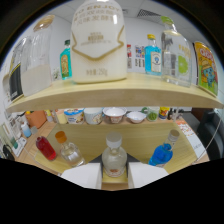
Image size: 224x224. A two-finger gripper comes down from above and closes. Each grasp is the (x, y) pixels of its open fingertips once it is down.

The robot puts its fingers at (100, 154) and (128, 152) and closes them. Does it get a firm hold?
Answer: Yes

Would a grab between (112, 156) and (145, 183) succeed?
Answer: No

